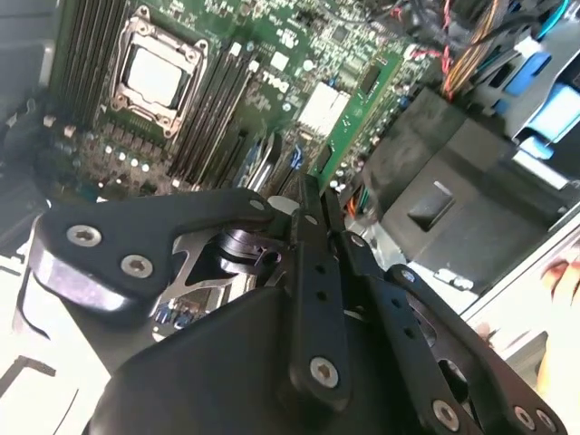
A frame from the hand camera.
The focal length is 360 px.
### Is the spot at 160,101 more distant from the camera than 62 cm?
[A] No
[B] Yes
[A] No

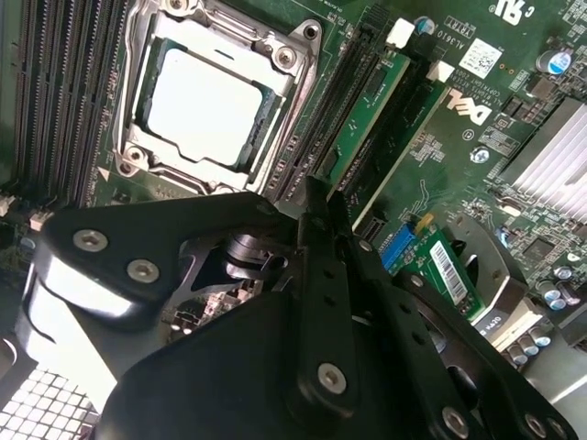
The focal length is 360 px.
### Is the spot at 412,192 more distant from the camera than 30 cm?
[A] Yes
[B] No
[B] No

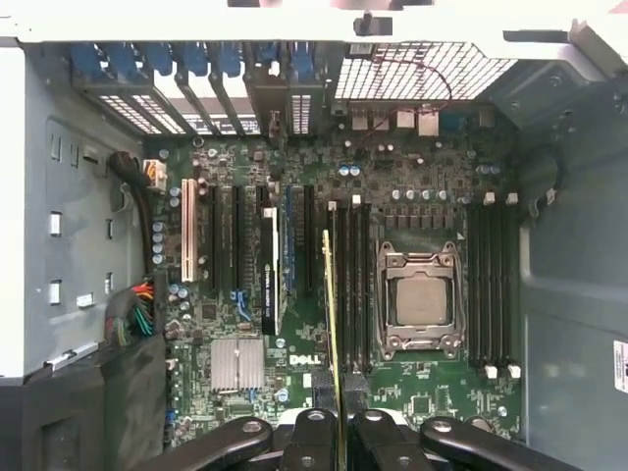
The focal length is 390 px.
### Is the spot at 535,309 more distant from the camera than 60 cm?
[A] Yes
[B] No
[B] No

